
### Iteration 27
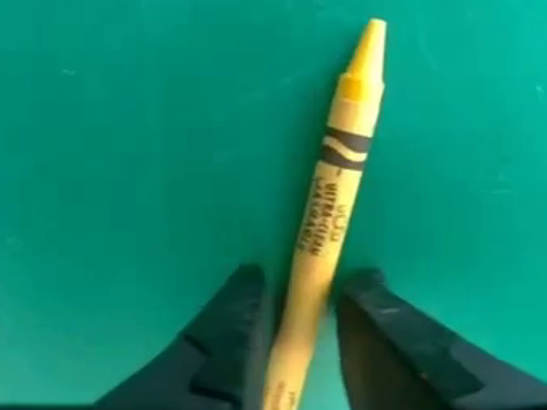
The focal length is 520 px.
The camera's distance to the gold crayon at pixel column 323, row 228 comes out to 9.1 centimeters.

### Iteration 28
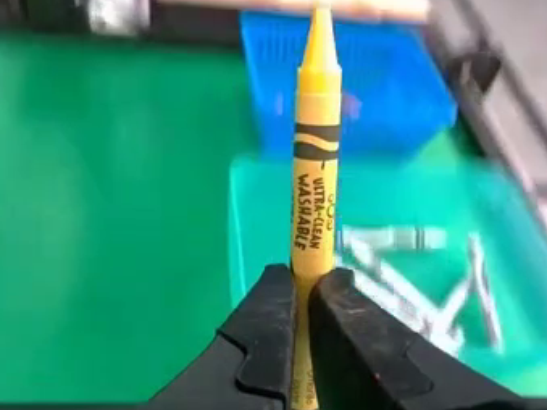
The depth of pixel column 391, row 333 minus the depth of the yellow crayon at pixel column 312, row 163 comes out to -2.1 centimeters.
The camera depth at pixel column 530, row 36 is 252.1 centimeters.
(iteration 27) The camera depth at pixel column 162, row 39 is 8.7 centimeters.
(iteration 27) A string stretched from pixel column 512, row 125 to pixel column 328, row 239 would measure 3.8 centimeters.
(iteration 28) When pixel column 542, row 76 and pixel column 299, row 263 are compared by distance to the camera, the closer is pixel column 299, row 263.
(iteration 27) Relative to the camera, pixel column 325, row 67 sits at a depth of 9.0 centimeters.
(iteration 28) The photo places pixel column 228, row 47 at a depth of 49.2 centimeters.
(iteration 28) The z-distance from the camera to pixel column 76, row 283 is 31.1 centimeters.
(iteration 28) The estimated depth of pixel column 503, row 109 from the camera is 205.9 centimeters.
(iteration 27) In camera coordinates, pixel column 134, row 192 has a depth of 9.4 centimeters.
